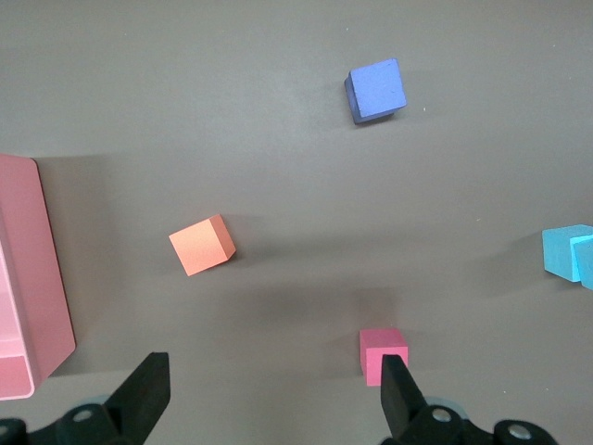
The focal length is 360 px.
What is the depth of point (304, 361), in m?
0.564
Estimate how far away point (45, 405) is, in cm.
58.1
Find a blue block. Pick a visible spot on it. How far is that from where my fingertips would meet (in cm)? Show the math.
Where the fingertips would meet: pixel (276, 362), depth ~ 16.4 cm
Blue block: pixel (373, 85), depth ~ 44.0 cm
Forward = object depth - fingertip depth = 44.0 - 16.4 = 27.6 cm
Right of the fingertips ~ 10.2 cm
Down from the fingertips ~ -23.5 cm
Total distance = sqrt(forward**2 + right**2 + down**2) = sqrt(27.6**2 + 10.2**2 + (-23.5)**2) = 37.7 cm
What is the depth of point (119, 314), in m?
0.554
